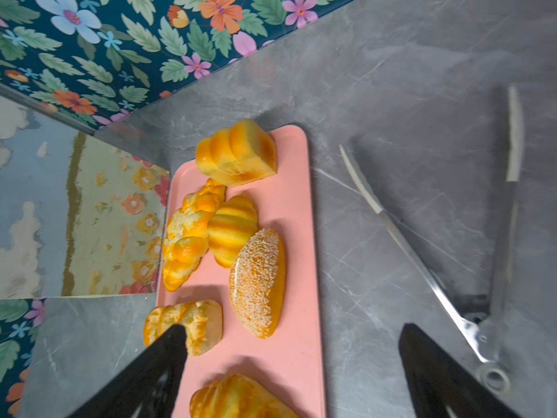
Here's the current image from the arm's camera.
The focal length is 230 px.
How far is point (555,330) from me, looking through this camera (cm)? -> 17.1 cm
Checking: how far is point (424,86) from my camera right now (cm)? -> 26.4 cm
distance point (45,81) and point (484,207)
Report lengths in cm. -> 87.0 cm
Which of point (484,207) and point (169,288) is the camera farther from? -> point (169,288)
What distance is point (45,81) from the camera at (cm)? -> 57.6 cm
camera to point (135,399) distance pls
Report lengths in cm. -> 7.1 cm
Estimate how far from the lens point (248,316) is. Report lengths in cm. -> 25.6 cm
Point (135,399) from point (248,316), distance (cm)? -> 19.3 cm
